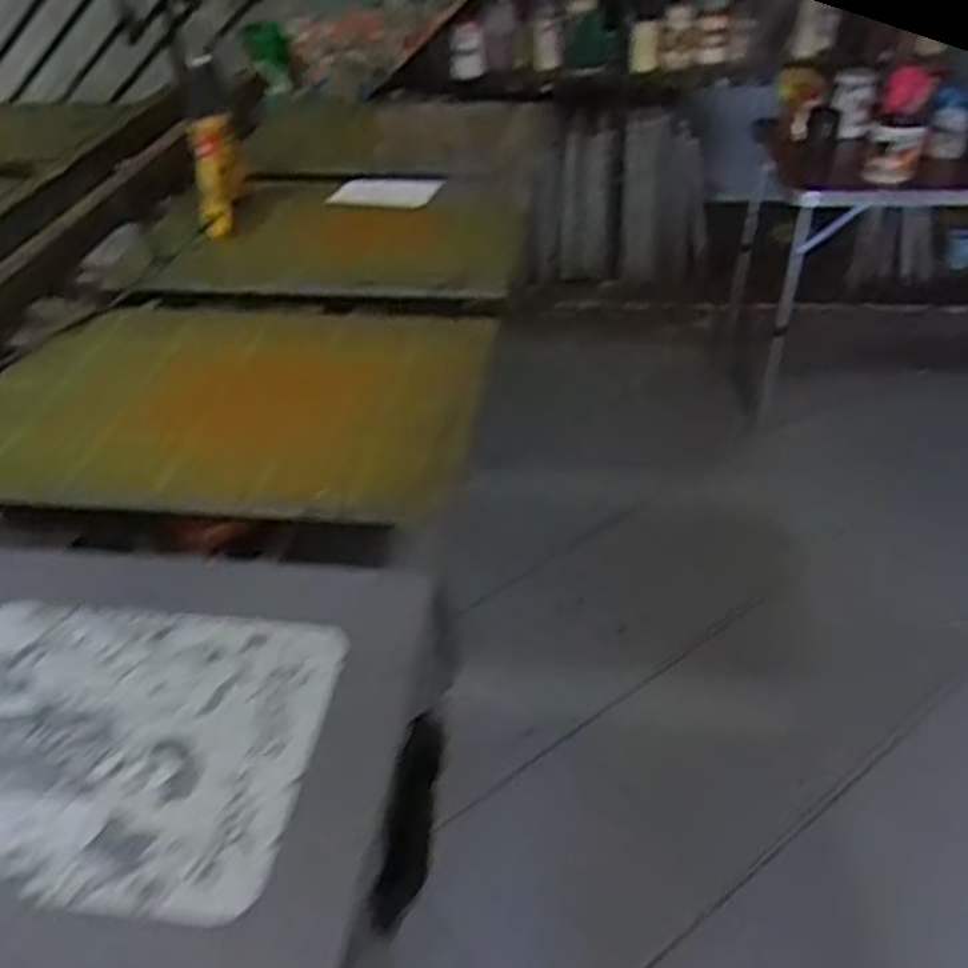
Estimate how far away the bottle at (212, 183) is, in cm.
134.7
